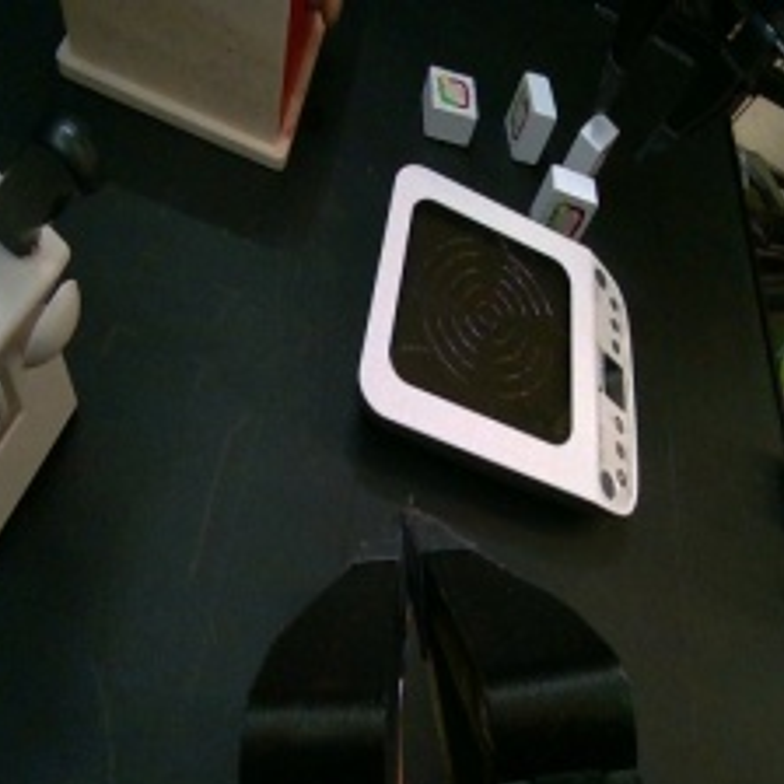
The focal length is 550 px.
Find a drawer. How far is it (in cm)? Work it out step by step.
Position in the image: (194, 64)
Edge pixels: (85, 85), (309, 85)
Span in the image = 309 - 85 = 224 px
True span ≈ 15.9 cm
Depth = focal length * true span / span in the image = 550 * 15.9 / 224 = 39.0 cm
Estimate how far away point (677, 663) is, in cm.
35.5
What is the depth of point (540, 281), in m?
0.388
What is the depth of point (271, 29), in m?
0.339
